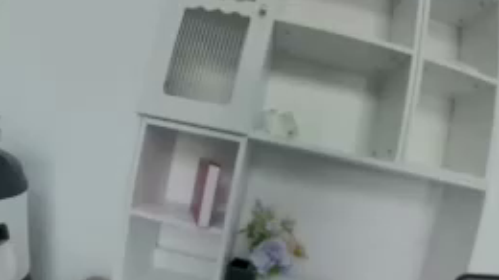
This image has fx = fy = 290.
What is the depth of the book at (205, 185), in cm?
72.3
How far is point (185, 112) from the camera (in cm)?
69.4
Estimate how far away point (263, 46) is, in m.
0.696
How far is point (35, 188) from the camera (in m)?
0.931
